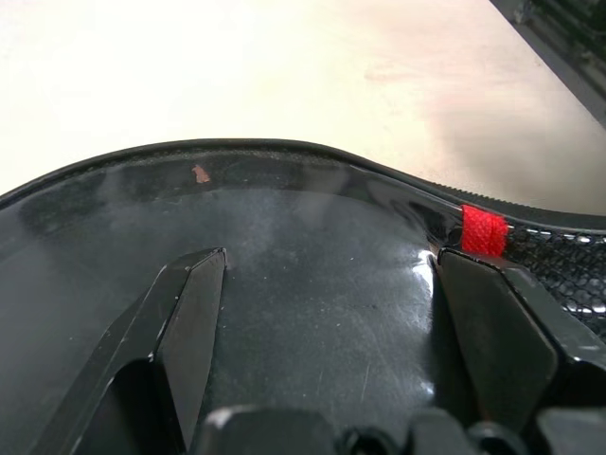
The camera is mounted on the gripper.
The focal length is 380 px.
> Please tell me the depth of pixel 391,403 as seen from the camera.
88 mm.
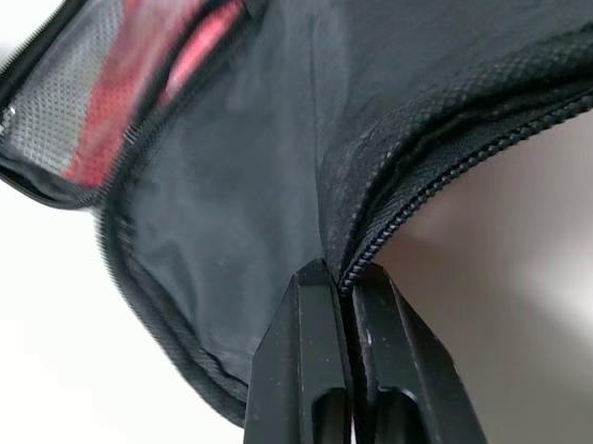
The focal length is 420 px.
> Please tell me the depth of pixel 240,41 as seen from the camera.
170 mm.
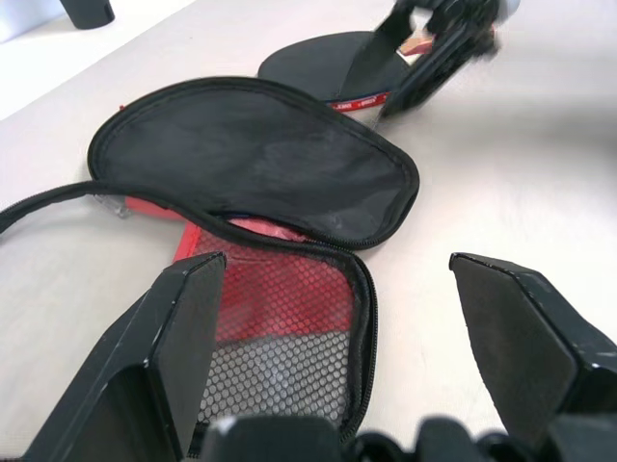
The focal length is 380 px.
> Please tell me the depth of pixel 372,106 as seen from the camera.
335 mm.
